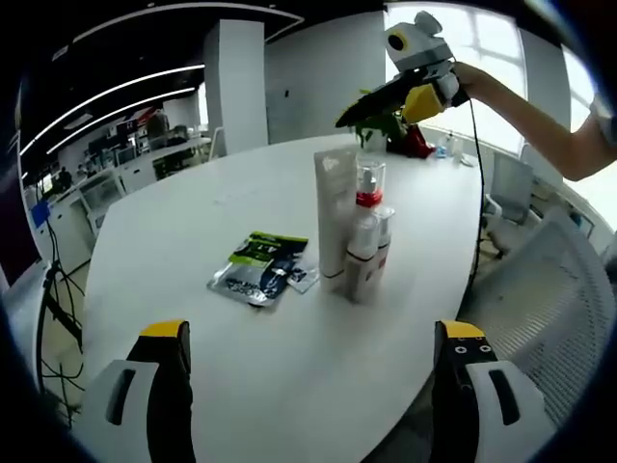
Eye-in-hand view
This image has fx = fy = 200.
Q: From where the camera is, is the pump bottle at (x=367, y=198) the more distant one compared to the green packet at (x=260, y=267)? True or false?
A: False
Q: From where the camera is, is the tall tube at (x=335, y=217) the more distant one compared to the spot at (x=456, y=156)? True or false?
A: False
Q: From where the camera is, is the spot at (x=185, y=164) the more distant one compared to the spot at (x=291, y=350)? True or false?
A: True
